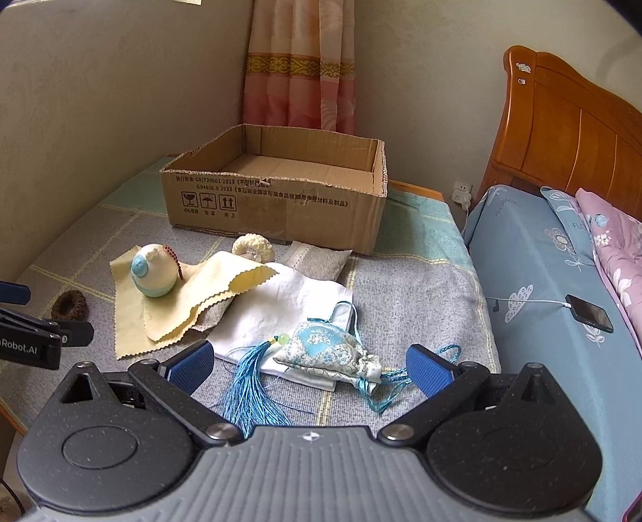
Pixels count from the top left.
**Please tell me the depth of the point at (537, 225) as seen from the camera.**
0.730 m

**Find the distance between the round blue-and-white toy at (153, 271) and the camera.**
0.229 m

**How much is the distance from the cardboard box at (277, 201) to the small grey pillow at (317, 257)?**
0.071 m

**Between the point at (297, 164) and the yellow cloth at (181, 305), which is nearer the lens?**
the yellow cloth at (181, 305)

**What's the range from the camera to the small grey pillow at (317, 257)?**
0.295 m

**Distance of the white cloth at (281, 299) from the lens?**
0.247 m

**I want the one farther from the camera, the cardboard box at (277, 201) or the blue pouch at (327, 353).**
the cardboard box

